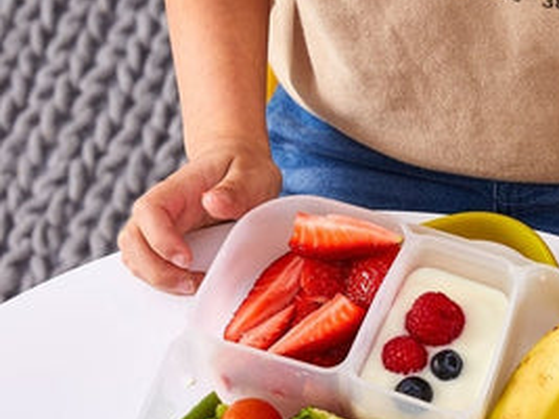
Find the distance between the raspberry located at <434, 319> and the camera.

The distance from the camera to the raspberry located at <434, 319> is 80.2 cm.

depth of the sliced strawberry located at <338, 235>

The z-distance from the camera to the sliced strawberry located at <338, 235> is 82.8 cm.

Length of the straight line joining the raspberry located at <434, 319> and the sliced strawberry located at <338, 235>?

The distance separating the raspberry located at <434, 319> and the sliced strawberry located at <338, 235> is roughly 6.4 cm.

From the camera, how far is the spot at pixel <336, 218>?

In camera coordinates, the spot at pixel <336, 218> has a depth of 83.1 cm.

